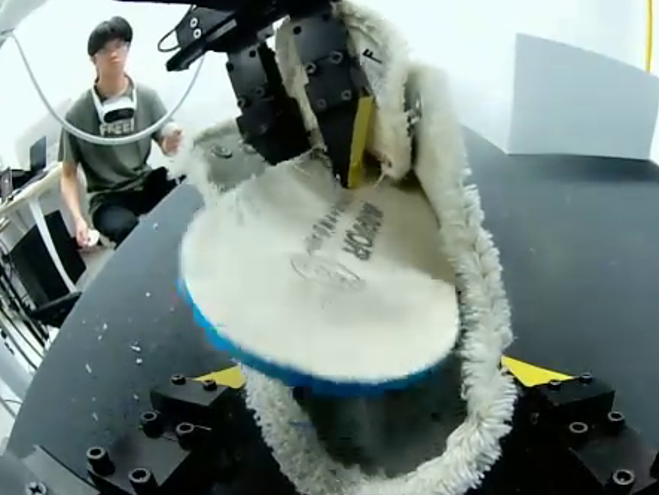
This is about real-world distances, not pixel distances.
Q1. How much is the distance from the spot at pixel 624,222 to the spot at pixel 609,289? Tell me briefly.
A1. Roughly 10.1cm in a straight line.

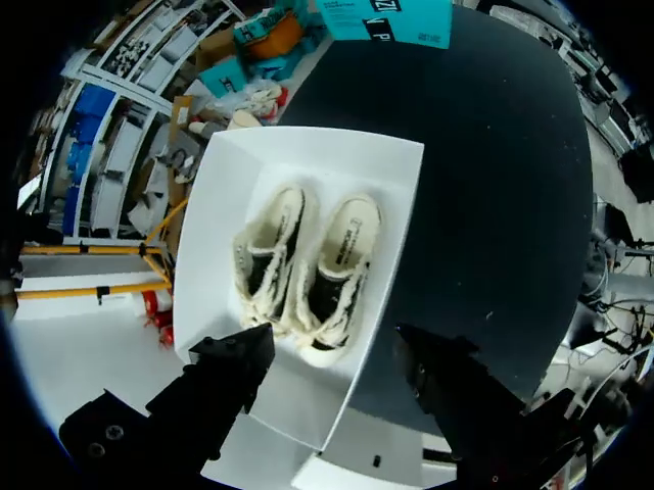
Q2. How much is the distance from the spot at pixel 185,302 to the spot at pixel 153,197? Tell me briefly.
A2. Roughly 193.1cm in a straight line.

